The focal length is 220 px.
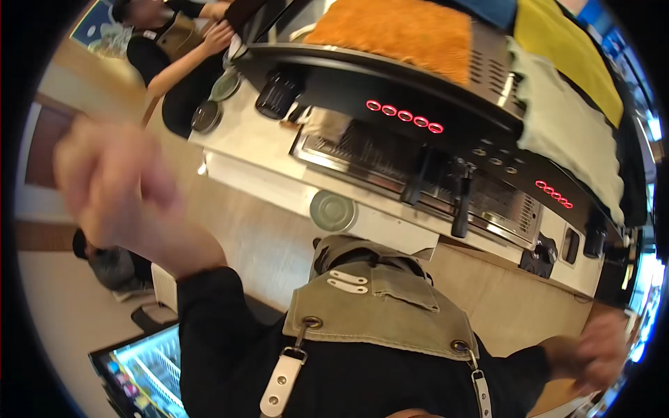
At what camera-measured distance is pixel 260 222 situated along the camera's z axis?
1.557 metres

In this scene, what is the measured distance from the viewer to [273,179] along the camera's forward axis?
2.395ft

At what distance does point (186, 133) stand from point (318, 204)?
645mm

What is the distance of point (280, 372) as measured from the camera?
14.7cm

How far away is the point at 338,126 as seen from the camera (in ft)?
1.482

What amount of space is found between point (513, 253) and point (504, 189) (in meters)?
0.267

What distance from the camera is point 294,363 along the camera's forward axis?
15.7 cm

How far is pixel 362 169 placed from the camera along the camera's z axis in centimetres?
48.0

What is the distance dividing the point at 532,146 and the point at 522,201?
0.402 meters

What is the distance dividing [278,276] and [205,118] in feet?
4.055

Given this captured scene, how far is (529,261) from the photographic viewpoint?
0.516 meters

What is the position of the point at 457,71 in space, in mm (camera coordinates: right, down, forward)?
(111, -136, 154)

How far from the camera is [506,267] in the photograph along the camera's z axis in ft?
4.291

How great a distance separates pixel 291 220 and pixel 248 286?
68.7cm

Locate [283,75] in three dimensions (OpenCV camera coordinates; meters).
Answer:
(-0.075, -0.169, 0.223)

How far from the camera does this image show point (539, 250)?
498 millimetres

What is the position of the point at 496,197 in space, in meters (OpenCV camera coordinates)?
(0.383, -0.032, 0.438)

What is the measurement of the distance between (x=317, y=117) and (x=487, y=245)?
0.612 m
